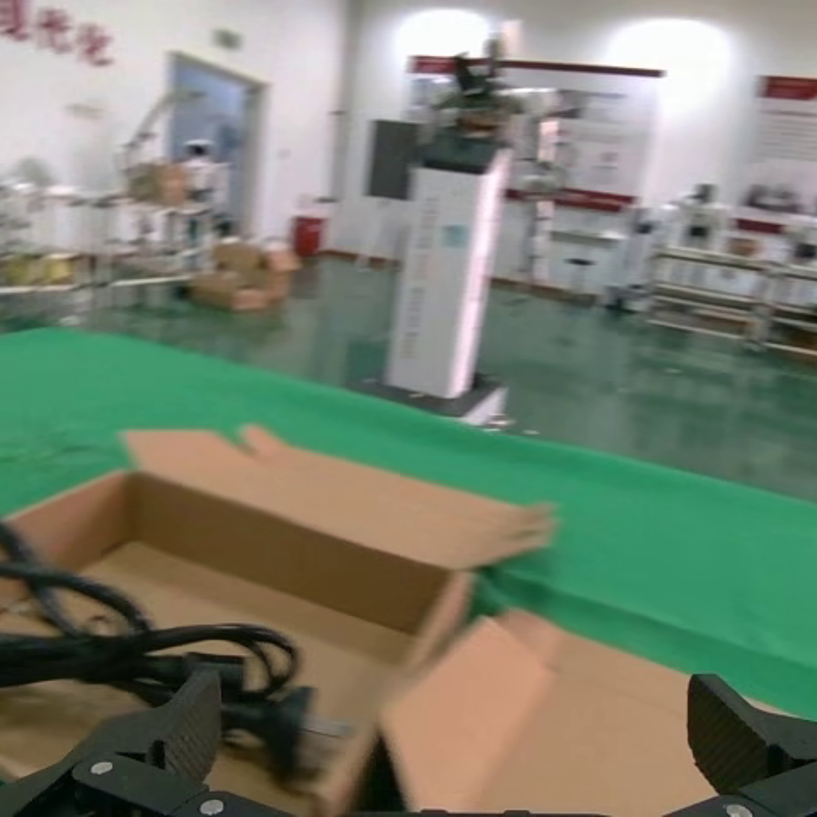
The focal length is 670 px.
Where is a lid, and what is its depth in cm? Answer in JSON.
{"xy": [417, 519], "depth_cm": 53.5}
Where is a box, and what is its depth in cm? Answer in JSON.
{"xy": [322, 548], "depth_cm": 41.3}
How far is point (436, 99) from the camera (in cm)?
251.4
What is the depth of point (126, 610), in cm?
30.8
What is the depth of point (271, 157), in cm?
660.1
